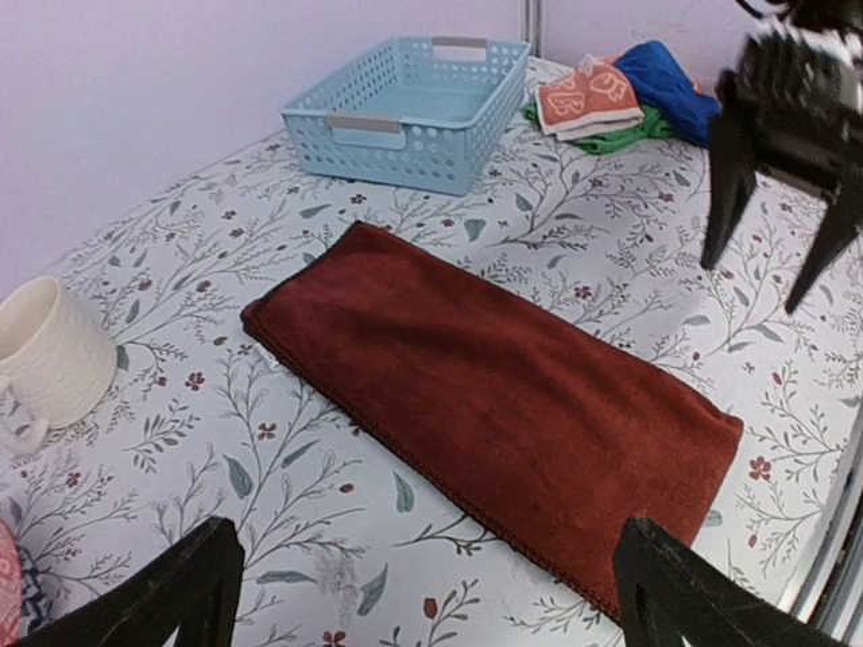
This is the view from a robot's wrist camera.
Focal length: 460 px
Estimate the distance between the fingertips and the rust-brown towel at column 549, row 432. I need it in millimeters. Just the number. 177
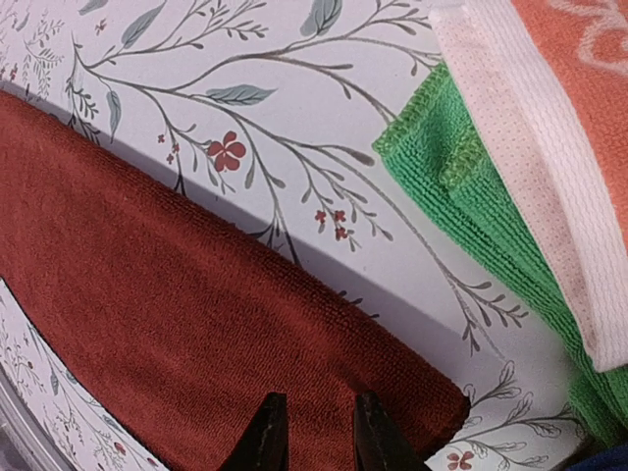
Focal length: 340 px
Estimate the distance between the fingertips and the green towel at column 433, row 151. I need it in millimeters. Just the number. 81
